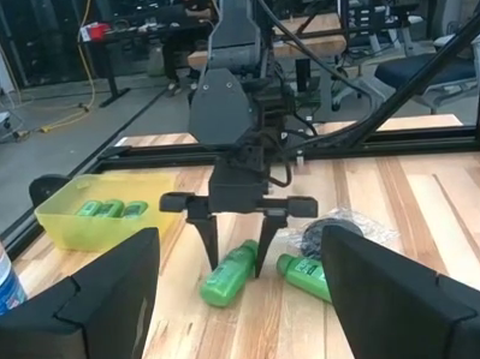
How big is the gap between the gripper tips and the green mini bottle at (219,291)? A rough figure will do. Answer: 335 mm.
